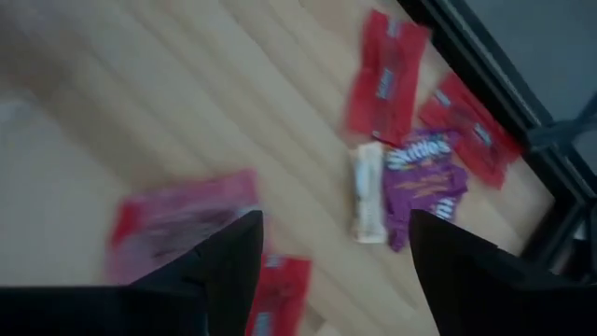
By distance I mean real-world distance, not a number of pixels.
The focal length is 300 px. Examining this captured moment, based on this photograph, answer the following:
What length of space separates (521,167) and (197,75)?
1.040 feet

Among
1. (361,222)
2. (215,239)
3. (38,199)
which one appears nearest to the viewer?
(215,239)

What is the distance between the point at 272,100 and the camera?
9.51 inches

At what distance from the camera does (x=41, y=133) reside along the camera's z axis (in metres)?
0.200

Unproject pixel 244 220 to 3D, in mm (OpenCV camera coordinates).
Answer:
(-17, 16, 95)

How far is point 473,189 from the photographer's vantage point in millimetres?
287

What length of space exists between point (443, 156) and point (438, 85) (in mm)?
68

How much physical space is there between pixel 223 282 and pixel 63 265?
195 millimetres

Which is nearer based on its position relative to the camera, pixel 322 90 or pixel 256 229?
pixel 256 229

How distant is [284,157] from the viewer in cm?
24.2

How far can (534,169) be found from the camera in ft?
1.001

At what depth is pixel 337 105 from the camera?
256 millimetres

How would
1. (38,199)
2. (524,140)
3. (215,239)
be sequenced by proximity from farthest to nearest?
(524,140), (38,199), (215,239)

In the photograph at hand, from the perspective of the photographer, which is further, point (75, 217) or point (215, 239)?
point (75, 217)

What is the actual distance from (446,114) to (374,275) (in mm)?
158

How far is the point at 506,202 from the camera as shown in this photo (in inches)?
11.69

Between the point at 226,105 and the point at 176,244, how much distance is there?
0.108m

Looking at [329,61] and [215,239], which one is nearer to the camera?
[215,239]

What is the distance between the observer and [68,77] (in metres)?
0.205

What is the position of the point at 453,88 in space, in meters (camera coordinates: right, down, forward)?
(0.144, -0.077, 0.283)

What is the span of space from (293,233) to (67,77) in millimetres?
194

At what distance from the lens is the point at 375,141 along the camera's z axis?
260 mm

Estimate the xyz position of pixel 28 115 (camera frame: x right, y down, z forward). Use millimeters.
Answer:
(-178, -36, 199)
